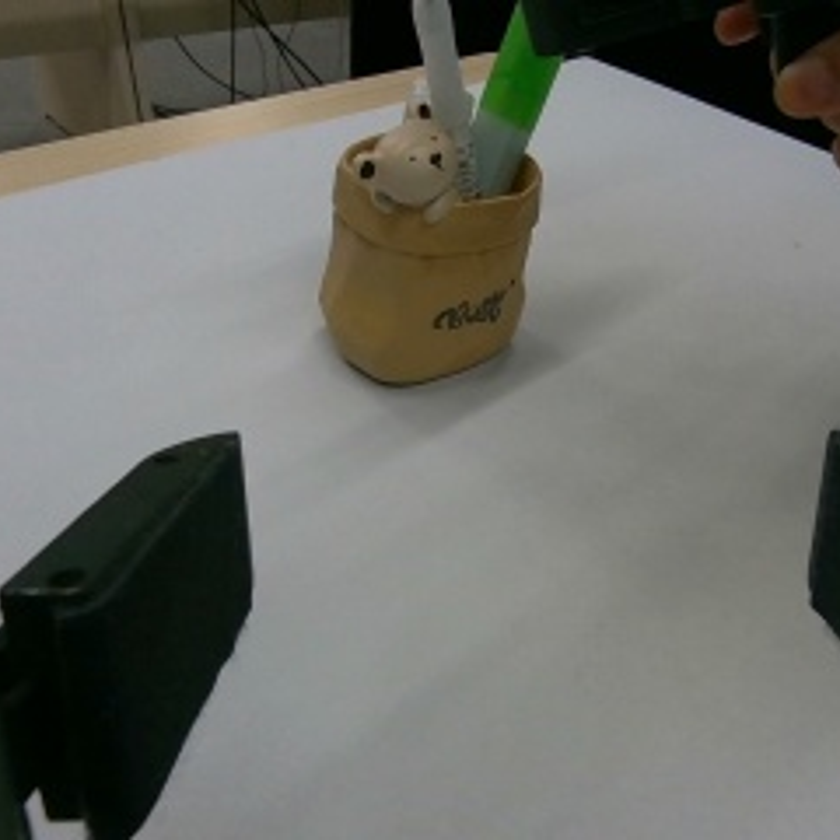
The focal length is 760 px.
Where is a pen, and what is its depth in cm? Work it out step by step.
Position in the image: (519, 78)
Edge pixels: (483, 93), (542, 115)
Apparent size = sqrt((542 - 483)**2 + (115 - 93)**2) = 63 px
Actual size ~ 2.4 cm
Depth = focal length * actual size / apparent size = 760 * 2.4 / 63 = 29.0 cm
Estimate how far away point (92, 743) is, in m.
0.07
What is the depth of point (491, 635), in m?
0.23
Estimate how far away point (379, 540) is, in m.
0.25
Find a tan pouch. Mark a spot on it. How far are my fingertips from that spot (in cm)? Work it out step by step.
Where the fingertips would meet: at (536, 470), depth ~ 11.4 cm
Tan pouch: at (425, 281), depth ~ 27.3 cm
Forward = object depth - fingertip depth = 27.3 - 11.4 = 15.9 cm
Right of the fingertips ~ -2.6 cm
Down from the fingertips ~ -5.7 cm
Distance = sqrt(forward**2 + right**2 + down**2) = sqrt(15.9**2 + (-2.6)**2 + (-5.7)**2) = 17.1 cm
